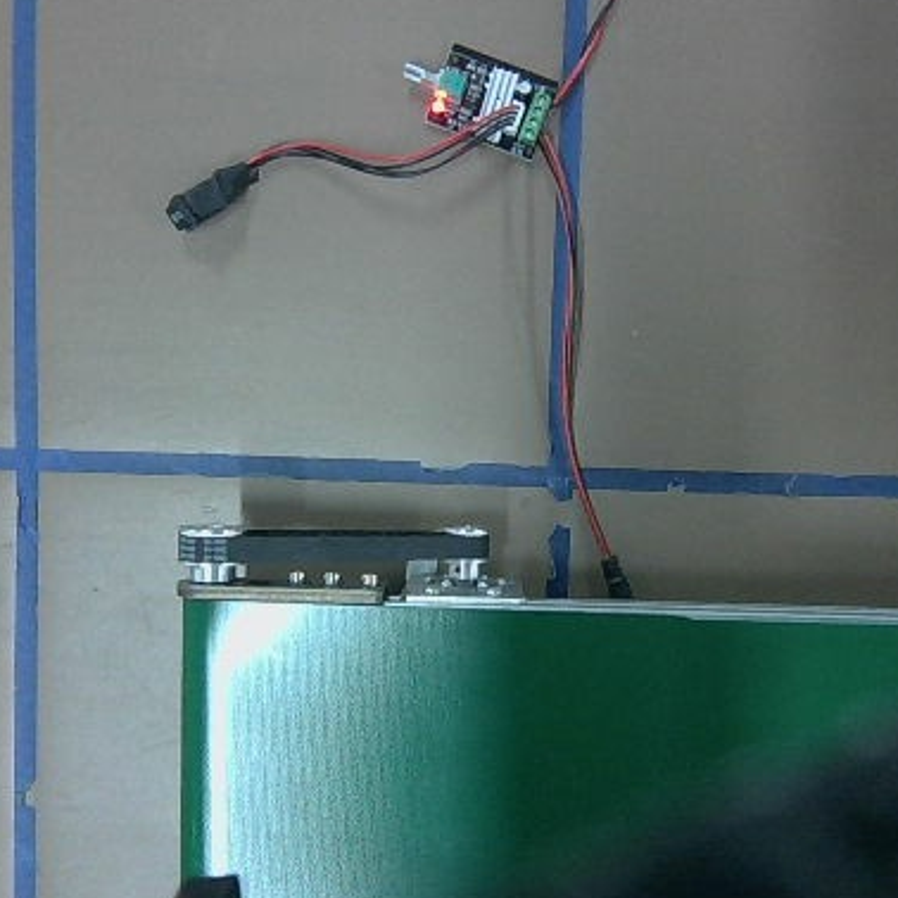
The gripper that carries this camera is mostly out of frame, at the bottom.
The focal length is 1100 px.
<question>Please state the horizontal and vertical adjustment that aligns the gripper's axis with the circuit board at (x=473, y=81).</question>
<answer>Shift 2.0cm left and 20.2cm up.</answer>
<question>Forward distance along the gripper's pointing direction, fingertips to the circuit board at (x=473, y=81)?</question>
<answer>34.2cm from the fingertips.</answer>
